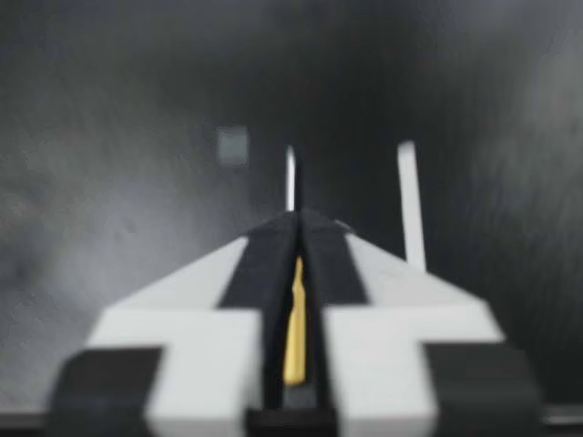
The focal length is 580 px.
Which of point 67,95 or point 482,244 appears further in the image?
point 67,95

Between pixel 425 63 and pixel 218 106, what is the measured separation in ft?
0.452

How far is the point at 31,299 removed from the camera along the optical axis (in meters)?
0.348

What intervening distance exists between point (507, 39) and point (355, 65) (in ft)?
0.323

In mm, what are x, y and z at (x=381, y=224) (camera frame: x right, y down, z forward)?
(53, -2, 334)

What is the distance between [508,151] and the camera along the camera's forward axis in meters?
0.342

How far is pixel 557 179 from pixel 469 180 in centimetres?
4.9

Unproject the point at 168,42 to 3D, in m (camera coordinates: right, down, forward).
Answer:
(-0.085, -0.131, 0.411)

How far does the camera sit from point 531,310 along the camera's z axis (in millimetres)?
305

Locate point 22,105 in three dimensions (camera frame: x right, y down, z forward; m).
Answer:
(-0.188, -0.086, 0.408)

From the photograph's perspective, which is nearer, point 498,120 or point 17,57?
point 498,120

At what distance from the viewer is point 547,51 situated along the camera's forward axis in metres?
0.364

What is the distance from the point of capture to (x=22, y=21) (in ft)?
1.461

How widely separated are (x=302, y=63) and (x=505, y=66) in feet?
0.423

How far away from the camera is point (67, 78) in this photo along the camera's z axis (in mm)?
412

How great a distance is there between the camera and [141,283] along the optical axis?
34.1cm

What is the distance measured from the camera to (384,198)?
341mm

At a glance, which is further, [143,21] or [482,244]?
[143,21]

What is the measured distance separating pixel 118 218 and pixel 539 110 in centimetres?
26.5

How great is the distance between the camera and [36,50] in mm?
429

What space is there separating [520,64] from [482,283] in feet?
0.485
